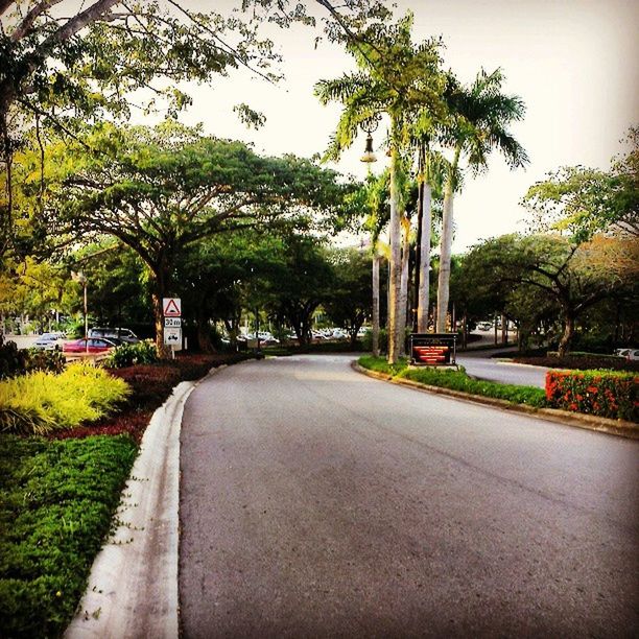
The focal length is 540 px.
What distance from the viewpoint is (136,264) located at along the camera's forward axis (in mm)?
29797

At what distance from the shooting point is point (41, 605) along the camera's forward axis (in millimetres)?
2979

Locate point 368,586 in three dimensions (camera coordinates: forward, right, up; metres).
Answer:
(3.74, 0.34, -1.85)

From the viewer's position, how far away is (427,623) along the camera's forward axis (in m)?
3.29

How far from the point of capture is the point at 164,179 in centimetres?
1783

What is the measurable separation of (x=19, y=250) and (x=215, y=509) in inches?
486

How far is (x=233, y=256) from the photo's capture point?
27.8m

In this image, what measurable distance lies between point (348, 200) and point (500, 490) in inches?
575

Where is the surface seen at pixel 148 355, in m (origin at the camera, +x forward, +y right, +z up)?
(19.62, -6.22, -1.31)

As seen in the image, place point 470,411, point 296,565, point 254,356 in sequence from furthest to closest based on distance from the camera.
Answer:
point 254,356 → point 470,411 → point 296,565

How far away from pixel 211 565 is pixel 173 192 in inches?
626

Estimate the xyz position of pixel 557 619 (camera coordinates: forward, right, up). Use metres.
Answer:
(3.33, 1.47, -1.86)

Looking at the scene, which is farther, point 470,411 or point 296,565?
point 470,411

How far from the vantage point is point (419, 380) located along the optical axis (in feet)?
56.4

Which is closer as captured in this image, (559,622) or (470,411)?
(559,622)

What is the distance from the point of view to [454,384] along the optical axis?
1473 centimetres

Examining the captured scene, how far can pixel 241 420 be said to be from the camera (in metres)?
10.5

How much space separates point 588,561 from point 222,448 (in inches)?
208

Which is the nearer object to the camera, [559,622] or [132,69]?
[559,622]

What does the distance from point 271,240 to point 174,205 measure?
22.8 feet

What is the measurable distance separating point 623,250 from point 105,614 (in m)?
19.8

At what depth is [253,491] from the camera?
19.3 ft

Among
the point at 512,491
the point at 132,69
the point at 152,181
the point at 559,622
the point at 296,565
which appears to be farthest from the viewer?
the point at 152,181
